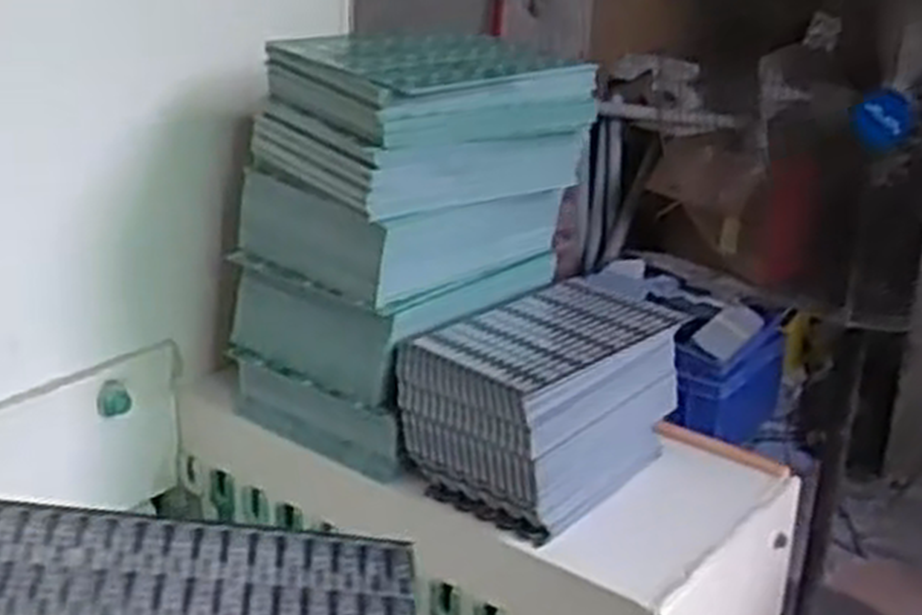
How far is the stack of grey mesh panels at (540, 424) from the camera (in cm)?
76.2
